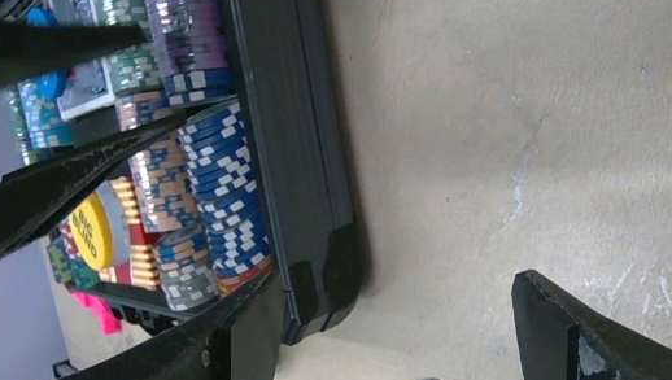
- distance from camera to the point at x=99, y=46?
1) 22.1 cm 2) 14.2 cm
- 1) 22.1 cm
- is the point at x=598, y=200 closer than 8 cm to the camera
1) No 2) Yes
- 1) No
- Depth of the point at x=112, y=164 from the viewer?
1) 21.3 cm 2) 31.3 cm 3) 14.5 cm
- 1) 21.3 cm
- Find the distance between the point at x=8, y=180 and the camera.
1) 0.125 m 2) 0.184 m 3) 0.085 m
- 2) 0.184 m
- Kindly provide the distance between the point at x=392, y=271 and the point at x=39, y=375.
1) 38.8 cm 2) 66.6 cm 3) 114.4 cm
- 2) 66.6 cm
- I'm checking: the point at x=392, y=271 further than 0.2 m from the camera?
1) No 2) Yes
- 2) Yes
